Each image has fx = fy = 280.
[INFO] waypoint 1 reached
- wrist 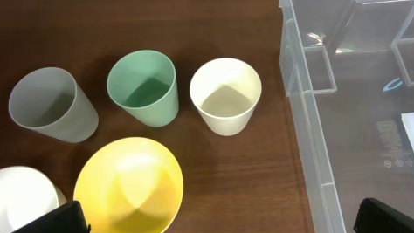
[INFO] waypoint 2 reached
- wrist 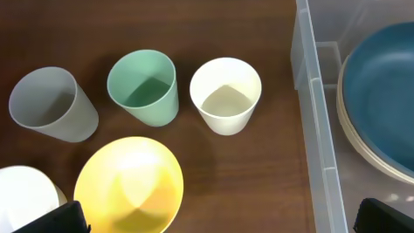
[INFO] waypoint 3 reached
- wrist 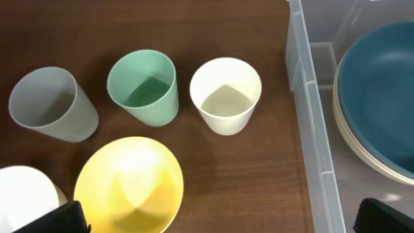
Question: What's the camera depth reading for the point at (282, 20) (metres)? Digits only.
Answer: 0.444

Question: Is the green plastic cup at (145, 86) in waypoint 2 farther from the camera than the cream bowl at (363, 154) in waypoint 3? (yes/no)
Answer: yes

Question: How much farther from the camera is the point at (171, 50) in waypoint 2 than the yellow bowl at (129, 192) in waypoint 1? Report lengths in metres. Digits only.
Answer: 0.086

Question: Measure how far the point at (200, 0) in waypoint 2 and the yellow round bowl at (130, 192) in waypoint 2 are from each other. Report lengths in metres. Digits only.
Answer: 0.324

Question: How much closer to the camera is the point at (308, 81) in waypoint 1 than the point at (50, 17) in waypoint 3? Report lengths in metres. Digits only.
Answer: 0.242

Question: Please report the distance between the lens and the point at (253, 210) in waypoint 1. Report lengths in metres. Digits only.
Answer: 0.335

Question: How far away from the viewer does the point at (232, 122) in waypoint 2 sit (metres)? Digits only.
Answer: 0.319

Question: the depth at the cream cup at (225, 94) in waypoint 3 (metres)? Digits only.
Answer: 0.380

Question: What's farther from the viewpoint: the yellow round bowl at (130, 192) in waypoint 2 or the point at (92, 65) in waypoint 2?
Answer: point at (92, 65) in waypoint 2

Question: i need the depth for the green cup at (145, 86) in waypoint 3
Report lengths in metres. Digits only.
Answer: 0.389

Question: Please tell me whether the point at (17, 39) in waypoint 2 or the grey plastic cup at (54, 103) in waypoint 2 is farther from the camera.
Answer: point at (17, 39) in waypoint 2

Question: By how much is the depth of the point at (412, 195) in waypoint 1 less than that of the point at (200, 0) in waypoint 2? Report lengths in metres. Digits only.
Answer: 0.154

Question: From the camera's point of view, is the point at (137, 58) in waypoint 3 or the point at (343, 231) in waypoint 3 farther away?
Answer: point at (137, 58) in waypoint 3

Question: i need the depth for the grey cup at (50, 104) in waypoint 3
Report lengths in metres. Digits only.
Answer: 0.372

